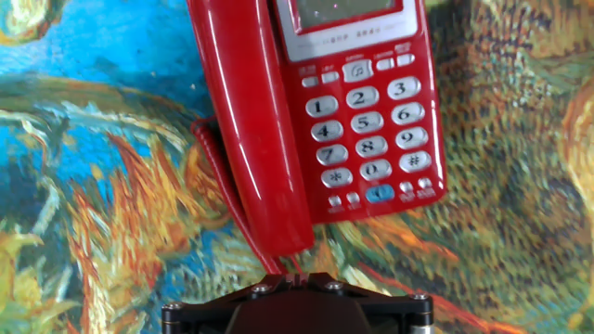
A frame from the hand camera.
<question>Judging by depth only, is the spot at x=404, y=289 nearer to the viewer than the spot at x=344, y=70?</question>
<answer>no</answer>
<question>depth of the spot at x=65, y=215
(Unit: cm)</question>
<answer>36.7 cm</answer>
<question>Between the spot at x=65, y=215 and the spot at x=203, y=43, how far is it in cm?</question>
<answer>20.3 cm</answer>
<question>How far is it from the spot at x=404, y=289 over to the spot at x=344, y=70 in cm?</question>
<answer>19.1 cm</answer>
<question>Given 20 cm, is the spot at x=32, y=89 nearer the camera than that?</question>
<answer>no</answer>
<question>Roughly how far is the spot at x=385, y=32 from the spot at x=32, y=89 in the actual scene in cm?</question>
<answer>29.8 cm</answer>
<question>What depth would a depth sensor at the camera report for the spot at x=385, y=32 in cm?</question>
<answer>29.2 cm</answer>
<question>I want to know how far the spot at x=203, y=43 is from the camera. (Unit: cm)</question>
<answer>29.2 cm</answer>
